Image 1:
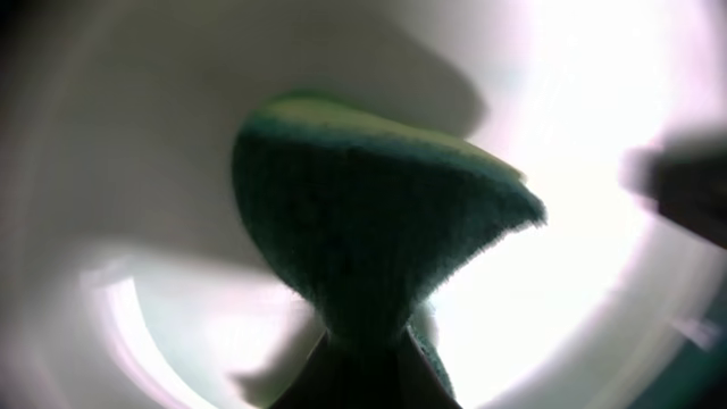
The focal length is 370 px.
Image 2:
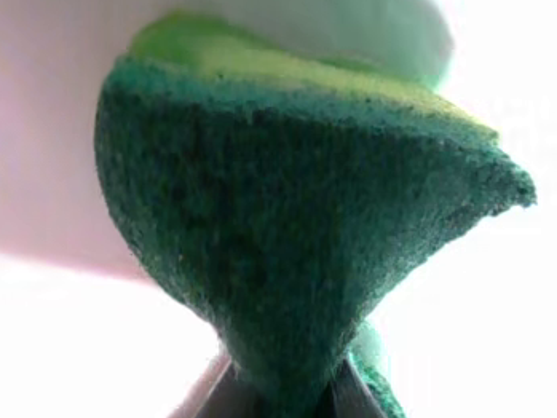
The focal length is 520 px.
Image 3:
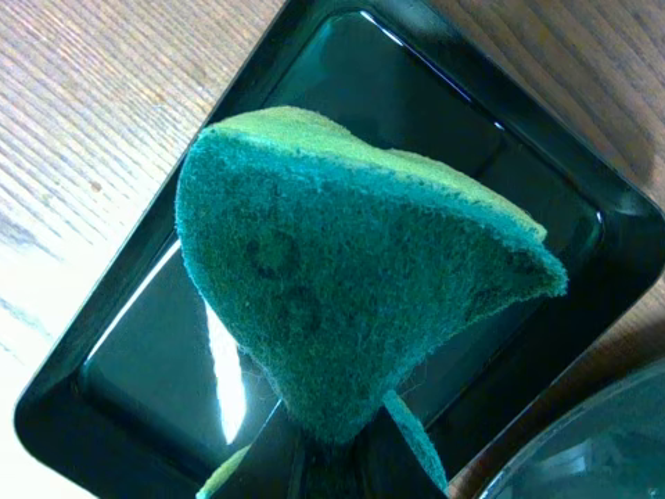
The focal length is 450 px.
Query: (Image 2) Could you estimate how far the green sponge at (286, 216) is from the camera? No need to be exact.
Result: I'd estimate 7 cm.
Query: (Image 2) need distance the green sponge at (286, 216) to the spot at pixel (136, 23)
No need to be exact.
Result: I'd say 4 cm.
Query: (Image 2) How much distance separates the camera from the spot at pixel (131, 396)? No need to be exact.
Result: The spot at pixel (131, 396) sits about 11 cm away.
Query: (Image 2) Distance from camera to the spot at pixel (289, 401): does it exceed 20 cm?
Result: no
